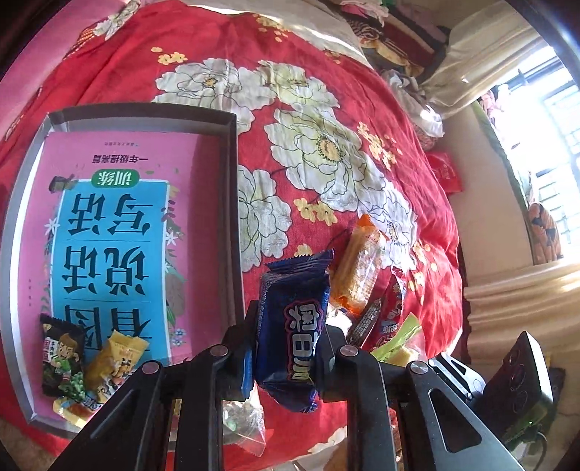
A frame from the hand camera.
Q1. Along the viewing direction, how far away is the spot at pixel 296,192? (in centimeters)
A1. 24.7 cm.

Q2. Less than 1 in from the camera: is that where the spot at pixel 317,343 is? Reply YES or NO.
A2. NO.

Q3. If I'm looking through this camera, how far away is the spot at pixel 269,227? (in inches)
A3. 8.7 in.

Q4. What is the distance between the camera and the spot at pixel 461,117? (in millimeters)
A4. 1147 mm.

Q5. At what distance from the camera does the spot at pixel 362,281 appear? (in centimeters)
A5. 22.9 cm.

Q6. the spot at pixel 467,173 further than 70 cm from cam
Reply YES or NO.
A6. YES.

